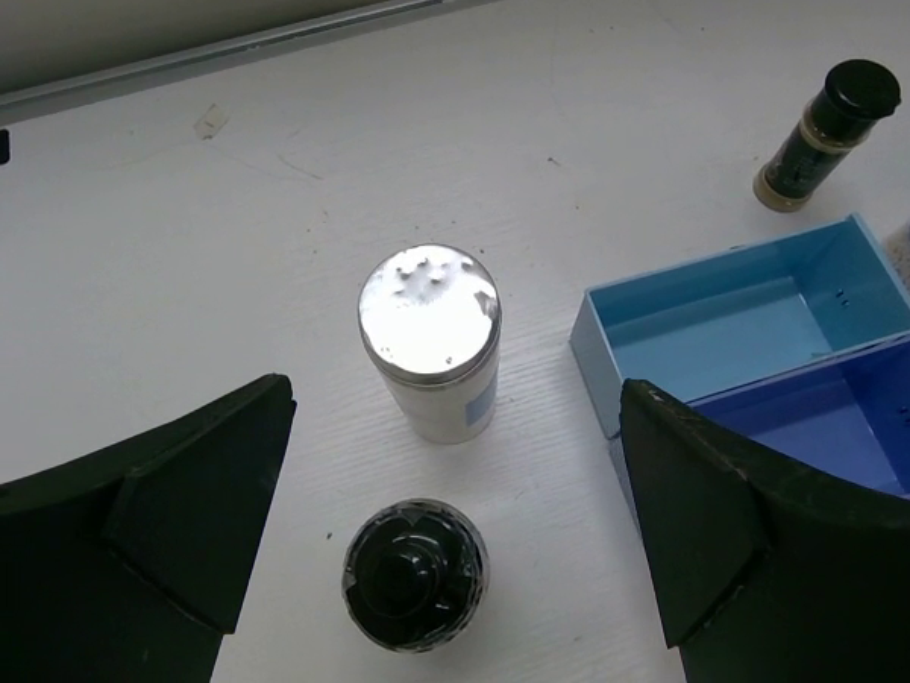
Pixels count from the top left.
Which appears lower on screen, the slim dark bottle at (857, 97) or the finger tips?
the finger tips

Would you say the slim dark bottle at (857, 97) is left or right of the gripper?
right

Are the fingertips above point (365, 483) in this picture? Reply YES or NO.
YES

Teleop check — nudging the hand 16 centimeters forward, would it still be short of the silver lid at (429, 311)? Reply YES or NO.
NO

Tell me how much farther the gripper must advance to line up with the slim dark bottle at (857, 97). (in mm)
~228 millimeters

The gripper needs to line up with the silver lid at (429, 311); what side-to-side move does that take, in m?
0.013 meters to the left

